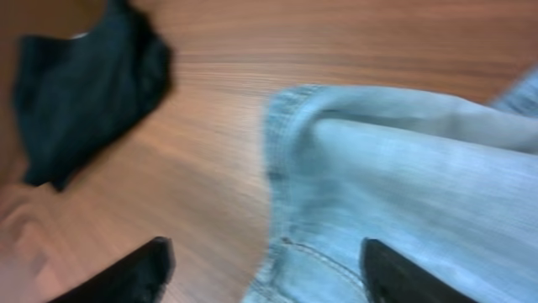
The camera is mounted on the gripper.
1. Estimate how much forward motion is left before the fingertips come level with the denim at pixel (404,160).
The denim at pixel (404,160) is 11.1 centimetres ahead.
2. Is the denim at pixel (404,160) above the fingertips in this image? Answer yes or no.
Yes.
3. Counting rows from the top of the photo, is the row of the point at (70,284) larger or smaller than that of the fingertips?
The row number is larger for the point at (70,284).
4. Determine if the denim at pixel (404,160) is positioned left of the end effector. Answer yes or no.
no
